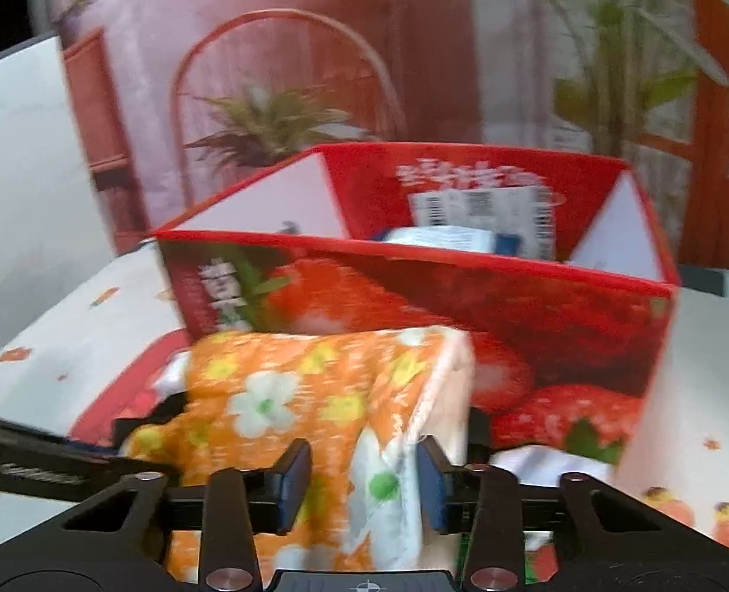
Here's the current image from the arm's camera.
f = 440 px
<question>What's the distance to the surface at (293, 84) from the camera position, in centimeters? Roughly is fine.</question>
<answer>It's roughly 60 centimeters from the lens.</answer>
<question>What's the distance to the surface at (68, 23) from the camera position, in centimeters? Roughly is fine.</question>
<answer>I'd estimate 67 centimeters.</answer>
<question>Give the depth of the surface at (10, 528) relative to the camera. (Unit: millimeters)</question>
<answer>I'd estimate 212 millimeters.</answer>
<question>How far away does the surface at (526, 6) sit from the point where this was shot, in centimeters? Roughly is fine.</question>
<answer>I'd estimate 44 centimeters.</answer>
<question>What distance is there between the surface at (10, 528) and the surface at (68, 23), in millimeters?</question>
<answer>Approximately 957 millimeters.</answer>
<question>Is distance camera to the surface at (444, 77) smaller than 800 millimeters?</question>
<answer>yes</answer>
